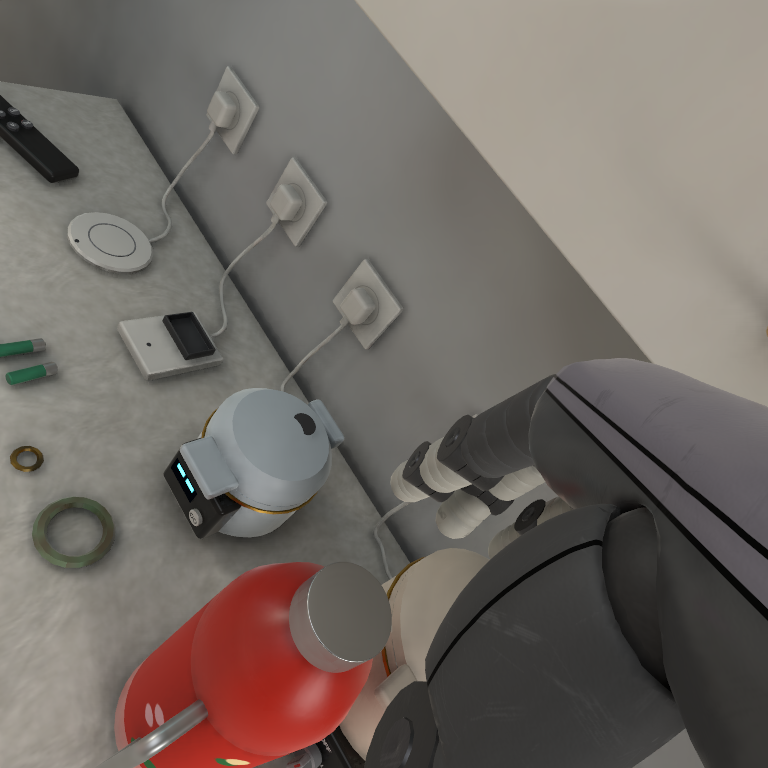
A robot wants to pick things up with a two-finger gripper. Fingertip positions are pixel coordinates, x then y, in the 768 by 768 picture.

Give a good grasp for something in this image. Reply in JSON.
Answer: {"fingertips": [[27, 515], [118, 550]]}

